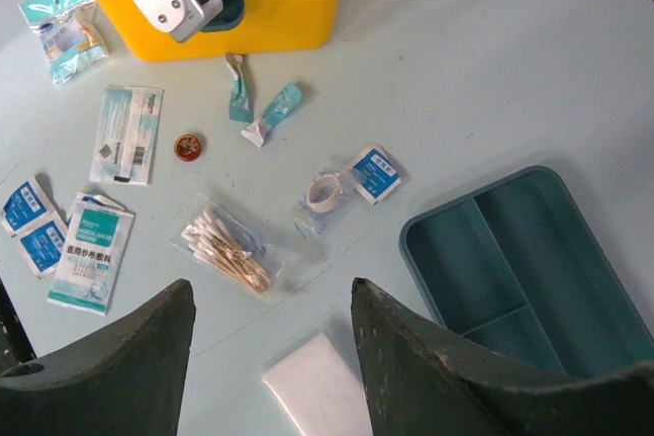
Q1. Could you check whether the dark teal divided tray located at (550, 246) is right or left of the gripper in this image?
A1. right

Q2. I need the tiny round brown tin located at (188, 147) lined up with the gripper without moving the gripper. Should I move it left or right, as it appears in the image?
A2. right

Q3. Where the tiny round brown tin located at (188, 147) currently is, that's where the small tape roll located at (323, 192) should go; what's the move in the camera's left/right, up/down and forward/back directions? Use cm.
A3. left by 13.2 centimeters, up by 4.6 centimeters, forward by 0.7 centimeters

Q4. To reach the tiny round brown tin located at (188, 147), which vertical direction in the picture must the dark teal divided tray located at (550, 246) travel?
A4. up

